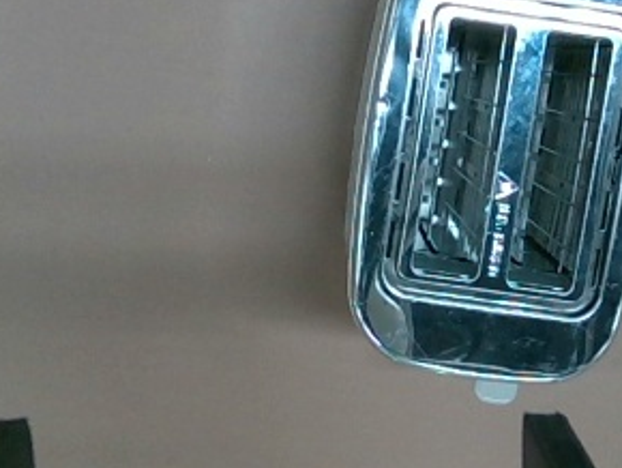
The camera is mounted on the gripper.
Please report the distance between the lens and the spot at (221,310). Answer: The camera is 25.5 inches from the spot at (221,310).
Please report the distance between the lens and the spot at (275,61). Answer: The camera is 23.9 inches from the spot at (275,61).
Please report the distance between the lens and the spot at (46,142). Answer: The camera is 24.6 inches from the spot at (46,142).
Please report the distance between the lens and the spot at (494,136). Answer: The camera is 17.4 inches from the spot at (494,136).
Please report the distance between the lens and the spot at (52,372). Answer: The camera is 26.1 inches from the spot at (52,372).
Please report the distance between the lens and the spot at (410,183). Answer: The camera is 17.4 inches from the spot at (410,183).
